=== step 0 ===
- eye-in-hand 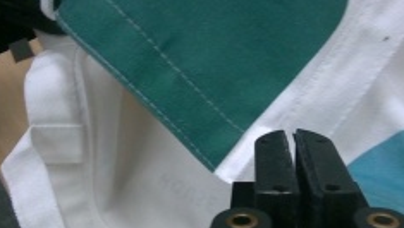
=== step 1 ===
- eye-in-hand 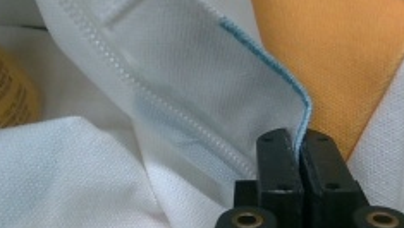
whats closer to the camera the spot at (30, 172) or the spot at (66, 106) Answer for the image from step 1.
The spot at (30, 172).
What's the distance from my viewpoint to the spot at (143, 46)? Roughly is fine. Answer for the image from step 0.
7 inches.
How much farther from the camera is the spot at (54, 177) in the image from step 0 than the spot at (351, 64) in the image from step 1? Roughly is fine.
5 inches.
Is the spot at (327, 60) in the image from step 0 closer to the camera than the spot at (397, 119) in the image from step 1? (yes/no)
No.
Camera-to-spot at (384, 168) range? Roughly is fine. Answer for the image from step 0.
5 inches.
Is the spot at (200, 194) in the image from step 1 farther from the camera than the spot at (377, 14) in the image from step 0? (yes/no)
No.
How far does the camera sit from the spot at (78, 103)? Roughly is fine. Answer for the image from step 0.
9 inches.
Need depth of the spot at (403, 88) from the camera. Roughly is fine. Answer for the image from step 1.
4 inches.
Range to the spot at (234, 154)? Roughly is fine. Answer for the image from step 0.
7 inches.
